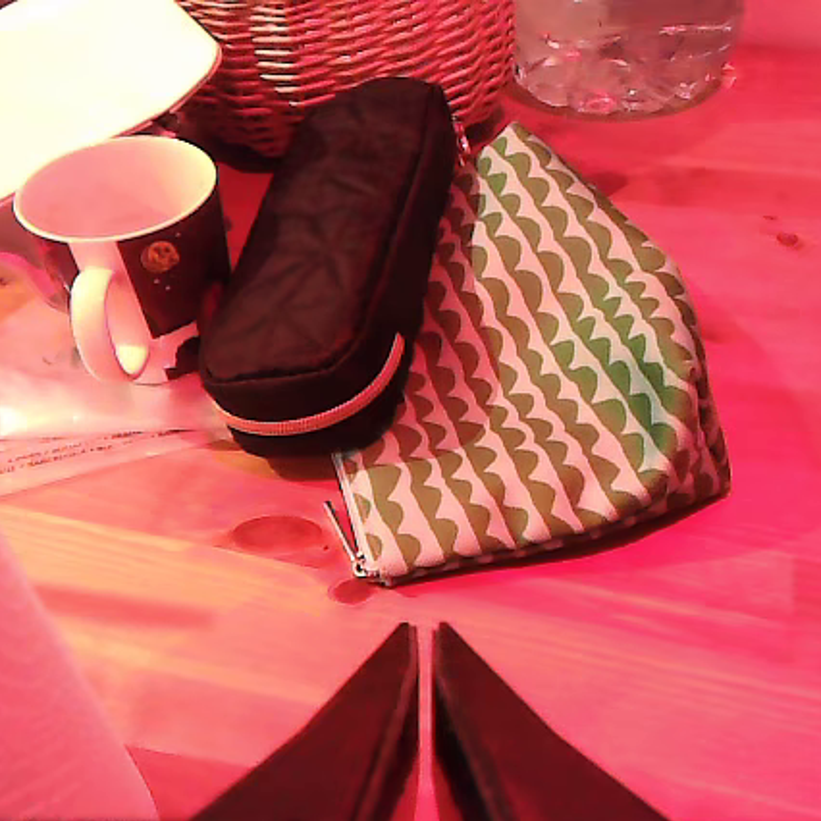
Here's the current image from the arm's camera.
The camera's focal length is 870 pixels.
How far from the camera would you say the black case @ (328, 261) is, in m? About 0.347 m.
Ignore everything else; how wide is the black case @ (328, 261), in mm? About 80 mm.
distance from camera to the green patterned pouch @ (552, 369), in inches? About 13.9 in.
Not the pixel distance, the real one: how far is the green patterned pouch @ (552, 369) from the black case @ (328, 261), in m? About 0.100 m.
